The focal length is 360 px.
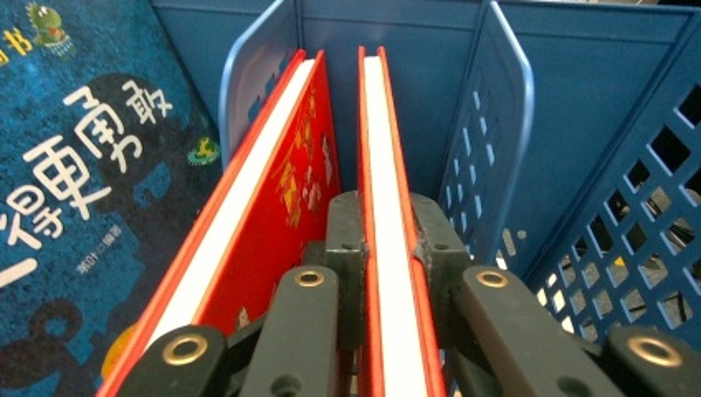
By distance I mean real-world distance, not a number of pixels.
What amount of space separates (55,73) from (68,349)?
9.6 cm

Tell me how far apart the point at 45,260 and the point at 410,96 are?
162 millimetres

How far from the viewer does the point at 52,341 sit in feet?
0.39

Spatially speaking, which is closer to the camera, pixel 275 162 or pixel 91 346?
pixel 275 162

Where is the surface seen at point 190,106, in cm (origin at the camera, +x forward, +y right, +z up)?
(18.7, -8.2, 4.8)

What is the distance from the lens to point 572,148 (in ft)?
0.61

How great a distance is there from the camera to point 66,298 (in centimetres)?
12.5

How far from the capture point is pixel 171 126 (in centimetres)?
17.3

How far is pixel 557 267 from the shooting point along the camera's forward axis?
224 mm

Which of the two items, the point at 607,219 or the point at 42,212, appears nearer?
the point at 42,212

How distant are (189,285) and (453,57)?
0.15 meters

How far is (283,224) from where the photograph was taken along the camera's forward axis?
111mm

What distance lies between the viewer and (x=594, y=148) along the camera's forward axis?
0.18 meters

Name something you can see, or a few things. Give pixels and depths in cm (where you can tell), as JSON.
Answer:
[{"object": "dark blue book", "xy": [81, 166], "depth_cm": 13.1}, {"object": "upright red book", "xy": [389, 166]}]

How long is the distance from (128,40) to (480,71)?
148 millimetres

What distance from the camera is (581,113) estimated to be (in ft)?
0.57

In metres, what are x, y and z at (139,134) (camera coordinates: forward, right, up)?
(0.155, -0.091, 0.028)

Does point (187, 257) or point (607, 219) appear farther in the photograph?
point (607, 219)
